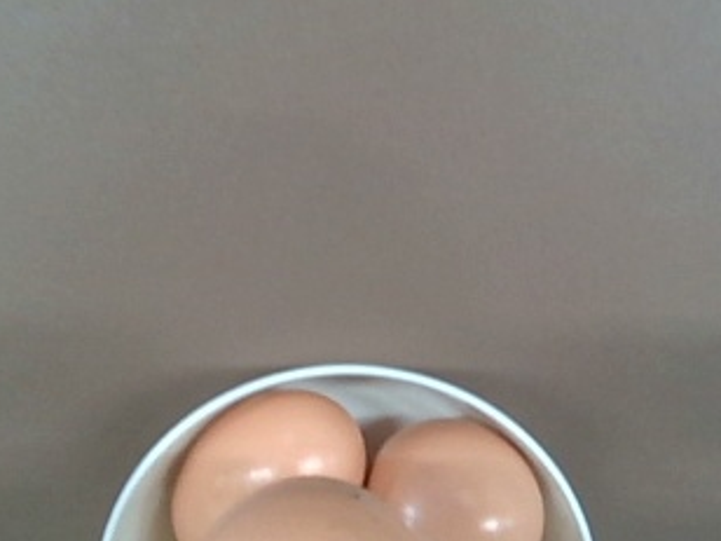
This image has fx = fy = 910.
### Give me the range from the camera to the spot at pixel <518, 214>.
24.5 cm

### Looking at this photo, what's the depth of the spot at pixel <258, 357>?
25.0 cm

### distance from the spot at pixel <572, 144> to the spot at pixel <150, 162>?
11.3 cm

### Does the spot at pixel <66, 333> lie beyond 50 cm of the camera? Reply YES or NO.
NO

